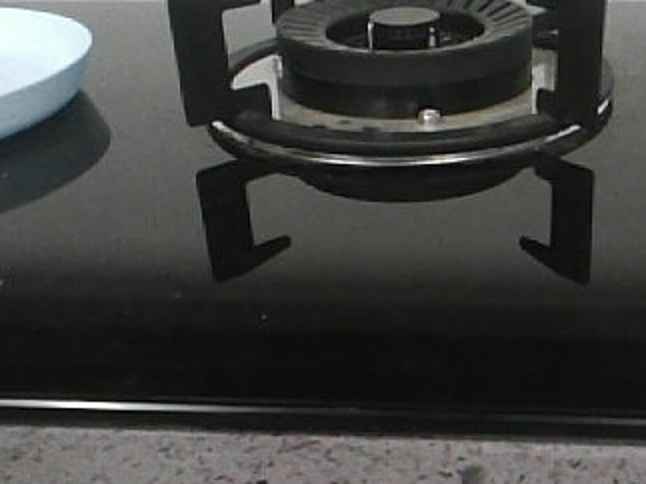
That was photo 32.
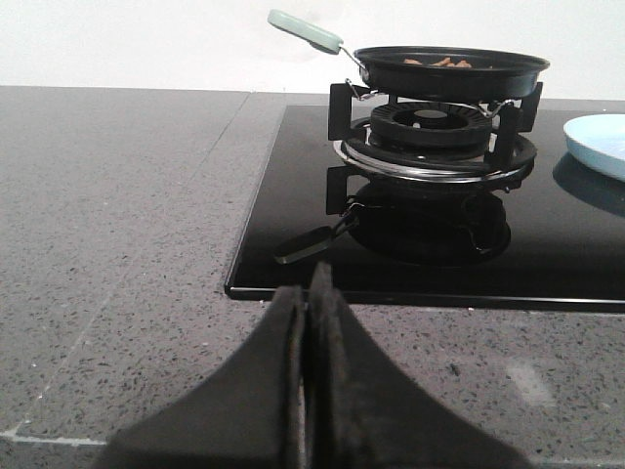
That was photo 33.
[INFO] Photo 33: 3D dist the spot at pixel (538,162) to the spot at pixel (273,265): 11.4 inches
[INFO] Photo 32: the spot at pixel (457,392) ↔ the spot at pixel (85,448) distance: 3.5 inches
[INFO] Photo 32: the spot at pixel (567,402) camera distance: 9.0 inches
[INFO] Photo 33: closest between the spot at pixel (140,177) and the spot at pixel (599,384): the spot at pixel (599,384)
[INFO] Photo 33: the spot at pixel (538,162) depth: 17.2 inches
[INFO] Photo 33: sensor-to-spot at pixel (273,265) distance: 10.8 inches
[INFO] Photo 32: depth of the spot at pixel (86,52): 17.4 inches
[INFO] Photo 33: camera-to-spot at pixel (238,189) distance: 15.0 inches
